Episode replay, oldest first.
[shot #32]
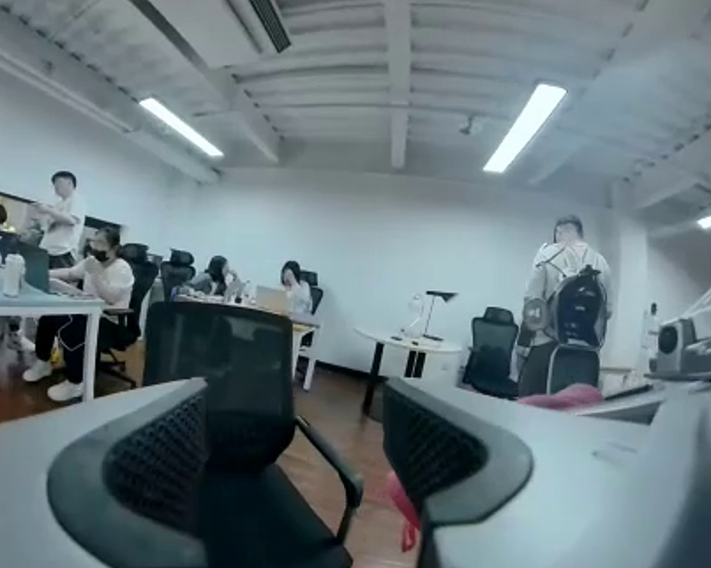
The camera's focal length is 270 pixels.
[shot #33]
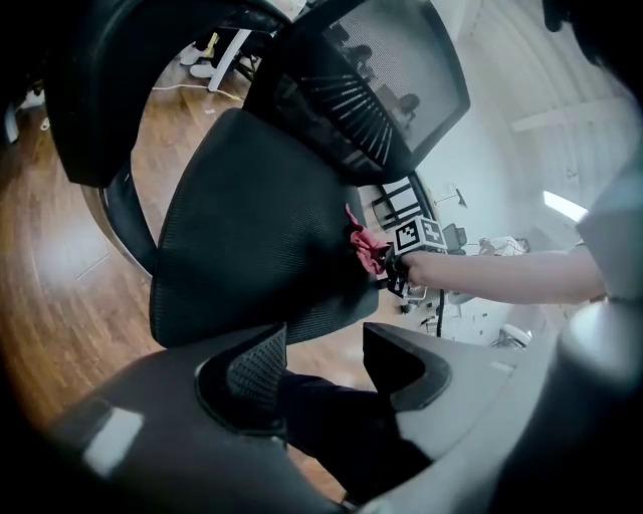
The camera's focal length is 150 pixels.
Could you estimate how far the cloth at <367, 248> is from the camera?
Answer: 1.2 ft.
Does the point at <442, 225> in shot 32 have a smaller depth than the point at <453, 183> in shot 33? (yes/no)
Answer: No.
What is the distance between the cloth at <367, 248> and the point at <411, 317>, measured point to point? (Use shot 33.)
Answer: 7.5 ft.
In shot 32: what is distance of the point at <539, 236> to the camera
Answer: 10.6 ft.
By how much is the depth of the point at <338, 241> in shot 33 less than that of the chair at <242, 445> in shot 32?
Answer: 1.1 ft.
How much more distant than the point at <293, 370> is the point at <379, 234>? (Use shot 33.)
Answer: 4.3 ft.
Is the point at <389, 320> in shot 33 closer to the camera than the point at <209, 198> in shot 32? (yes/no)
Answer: Yes.
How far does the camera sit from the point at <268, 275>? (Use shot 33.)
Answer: 0.7 ft.
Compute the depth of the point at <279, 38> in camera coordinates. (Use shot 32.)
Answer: 4.2 ft.
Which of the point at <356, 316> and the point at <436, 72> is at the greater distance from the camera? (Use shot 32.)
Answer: The point at <356, 316>.
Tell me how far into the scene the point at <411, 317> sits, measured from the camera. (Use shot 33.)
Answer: 6.6 ft.
